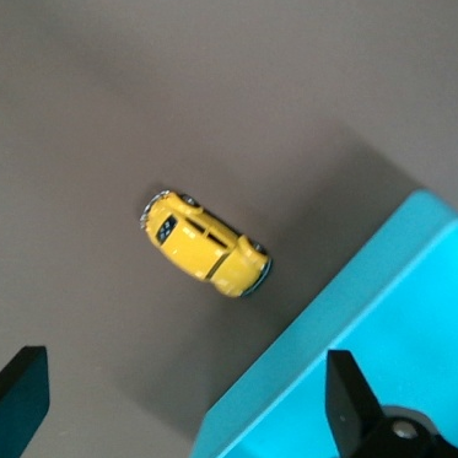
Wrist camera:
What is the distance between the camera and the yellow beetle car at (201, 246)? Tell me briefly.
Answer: Approximately 15.0 inches.
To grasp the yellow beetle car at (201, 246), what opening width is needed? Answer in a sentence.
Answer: I'd say 2.0 inches.
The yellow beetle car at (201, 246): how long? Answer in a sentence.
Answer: I'd guess 4.6 inches.
